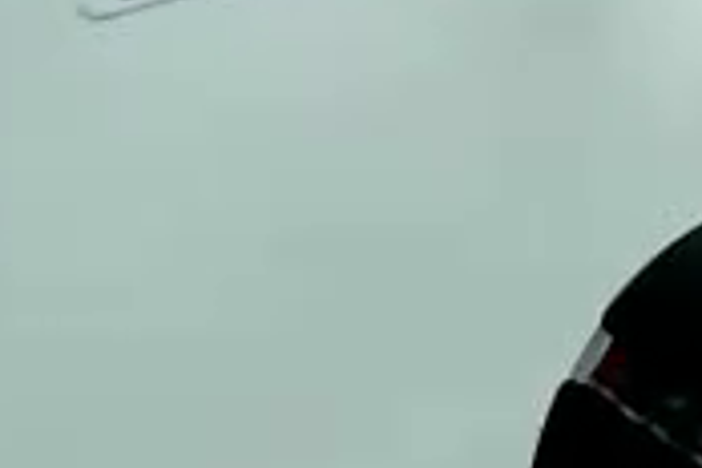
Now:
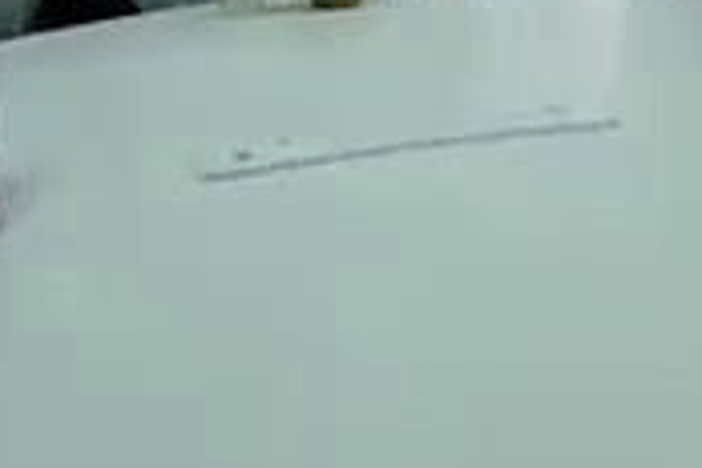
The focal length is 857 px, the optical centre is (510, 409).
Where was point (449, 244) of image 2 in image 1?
[357, 35]
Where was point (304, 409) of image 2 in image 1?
[293, 162]
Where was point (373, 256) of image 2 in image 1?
[292, 51]
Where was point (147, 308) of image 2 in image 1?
[95, 119]
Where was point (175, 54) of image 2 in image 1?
out of view
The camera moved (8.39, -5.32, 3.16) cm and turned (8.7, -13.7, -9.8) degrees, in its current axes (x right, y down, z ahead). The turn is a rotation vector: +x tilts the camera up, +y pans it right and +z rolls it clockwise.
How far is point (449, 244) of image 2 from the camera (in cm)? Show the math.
Same point in image 1: (357, 35)
Lens distortion: too large to triangulate
Estimated depth ≈ 42.6 cm
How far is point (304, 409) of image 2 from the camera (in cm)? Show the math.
Same point in image 1: (293, 162)
Lens distortion: too large to triangulate
Estimated depth ≈ 31.1 cm
